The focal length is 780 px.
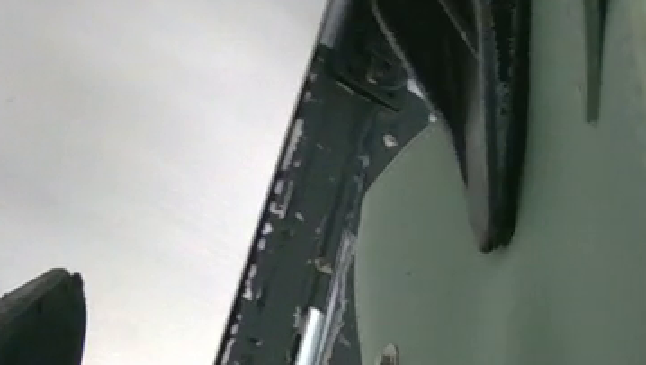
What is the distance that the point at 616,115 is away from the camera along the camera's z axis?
0.11 metres

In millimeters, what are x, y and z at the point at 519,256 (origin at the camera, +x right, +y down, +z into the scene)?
(33, 13, 133)

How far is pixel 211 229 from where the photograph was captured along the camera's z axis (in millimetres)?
496

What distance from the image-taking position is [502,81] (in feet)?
0.45

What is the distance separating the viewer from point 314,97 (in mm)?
585

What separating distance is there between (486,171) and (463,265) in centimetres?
2.5

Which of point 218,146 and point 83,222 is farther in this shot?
point 218,146

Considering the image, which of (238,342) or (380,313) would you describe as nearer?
(380,313)

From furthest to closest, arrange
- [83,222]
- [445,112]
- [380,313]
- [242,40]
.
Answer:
[242,40] > [83,222] > [380,313] > [445,112]

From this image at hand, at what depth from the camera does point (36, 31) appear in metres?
0.48

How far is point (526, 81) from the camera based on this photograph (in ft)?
0.45

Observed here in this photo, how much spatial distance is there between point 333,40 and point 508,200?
0.49m

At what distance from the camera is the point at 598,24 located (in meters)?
0.12

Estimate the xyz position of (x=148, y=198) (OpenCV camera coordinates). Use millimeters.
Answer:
(-107, 10, 479)

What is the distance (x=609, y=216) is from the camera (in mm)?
104

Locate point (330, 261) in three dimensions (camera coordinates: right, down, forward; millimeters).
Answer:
(5, 54, 536)

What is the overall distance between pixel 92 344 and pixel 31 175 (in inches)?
4.05

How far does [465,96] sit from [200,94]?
1.288 feet

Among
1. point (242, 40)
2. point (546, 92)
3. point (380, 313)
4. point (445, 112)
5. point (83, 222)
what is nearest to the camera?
point (546, 92)

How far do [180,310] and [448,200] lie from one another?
0.32 metres

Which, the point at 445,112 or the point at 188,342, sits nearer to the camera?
the point at 445,112

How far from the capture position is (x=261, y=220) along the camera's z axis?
0.52 meters

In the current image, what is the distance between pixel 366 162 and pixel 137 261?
201mm
